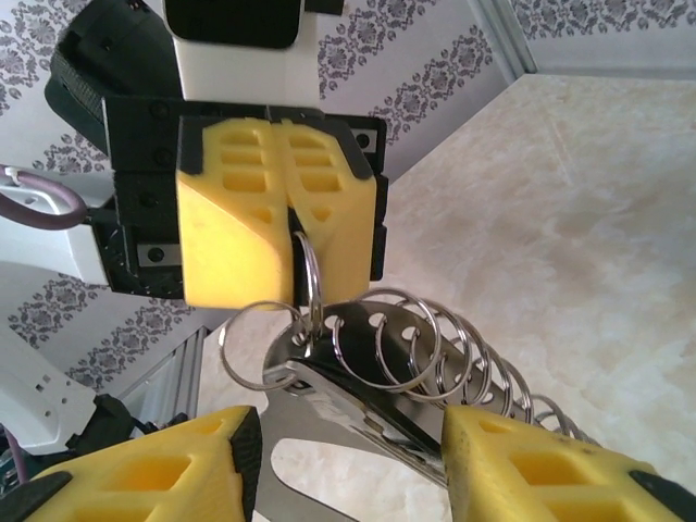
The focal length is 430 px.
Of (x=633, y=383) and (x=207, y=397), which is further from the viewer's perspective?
(x=207, y=397)

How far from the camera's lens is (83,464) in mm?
67

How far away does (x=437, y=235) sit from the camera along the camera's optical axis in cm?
52.9

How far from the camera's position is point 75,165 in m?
0.641

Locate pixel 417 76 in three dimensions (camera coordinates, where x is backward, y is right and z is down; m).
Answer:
(-0.708, 0.114, -0.314)

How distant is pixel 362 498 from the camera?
342mm

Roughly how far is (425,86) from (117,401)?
0.650 metres

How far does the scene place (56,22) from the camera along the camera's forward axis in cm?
56.5

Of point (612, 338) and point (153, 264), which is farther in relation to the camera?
point (612, 338)

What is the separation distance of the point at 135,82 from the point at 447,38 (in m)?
0.630

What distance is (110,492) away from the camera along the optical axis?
6.0cm

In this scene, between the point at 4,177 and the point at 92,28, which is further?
the point at 4,177

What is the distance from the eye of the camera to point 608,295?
0.330 metres

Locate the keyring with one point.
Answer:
(315, 285)

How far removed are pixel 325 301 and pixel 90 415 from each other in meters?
0.472

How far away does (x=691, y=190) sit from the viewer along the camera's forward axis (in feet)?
1.140

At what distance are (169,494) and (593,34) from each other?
695 mm

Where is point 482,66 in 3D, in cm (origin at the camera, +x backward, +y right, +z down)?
(-72.6, 22.9, -34.0)
